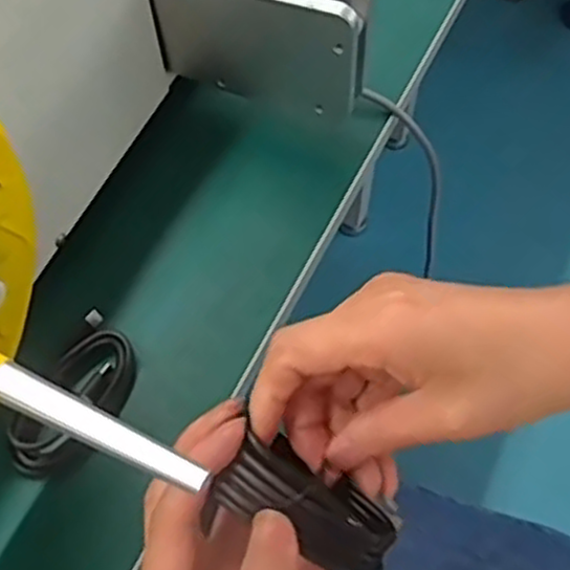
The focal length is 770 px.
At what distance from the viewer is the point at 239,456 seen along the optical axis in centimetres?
27.8

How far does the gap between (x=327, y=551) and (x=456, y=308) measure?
0.312 feet

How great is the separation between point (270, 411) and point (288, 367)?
0.021 meters

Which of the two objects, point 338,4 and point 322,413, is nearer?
point 322,413

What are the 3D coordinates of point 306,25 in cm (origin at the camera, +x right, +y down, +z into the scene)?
(1.1, -13.2, 38.3)

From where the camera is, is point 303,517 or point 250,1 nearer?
point 303,517

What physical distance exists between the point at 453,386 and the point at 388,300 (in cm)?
3.5

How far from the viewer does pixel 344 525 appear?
0.273 meters

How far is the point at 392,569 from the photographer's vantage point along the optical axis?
1.788ft

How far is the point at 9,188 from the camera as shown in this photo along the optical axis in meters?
0.283

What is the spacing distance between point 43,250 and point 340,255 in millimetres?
846

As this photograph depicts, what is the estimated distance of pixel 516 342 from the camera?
25.7cm

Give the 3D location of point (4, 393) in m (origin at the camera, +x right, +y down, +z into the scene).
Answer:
(-0.083, 0.032, 0.234)

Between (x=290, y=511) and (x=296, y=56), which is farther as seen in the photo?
(x=296, y=56)

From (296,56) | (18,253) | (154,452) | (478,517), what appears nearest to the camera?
(154,452)

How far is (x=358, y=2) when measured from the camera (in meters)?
0.381

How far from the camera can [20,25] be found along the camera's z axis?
0.330 metres

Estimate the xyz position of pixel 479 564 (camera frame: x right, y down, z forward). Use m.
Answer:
(0.128, 0.182, 0.518)

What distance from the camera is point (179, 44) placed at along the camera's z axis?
1.466 feet

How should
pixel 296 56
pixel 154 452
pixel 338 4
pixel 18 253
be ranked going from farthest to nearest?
pixel 296 56 → pixel 338 4 → pixel 18 253 → pixel 154 452

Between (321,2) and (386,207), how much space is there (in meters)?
0.905

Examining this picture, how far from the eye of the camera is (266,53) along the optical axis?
41.7 cm

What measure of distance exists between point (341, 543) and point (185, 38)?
0.966 ft
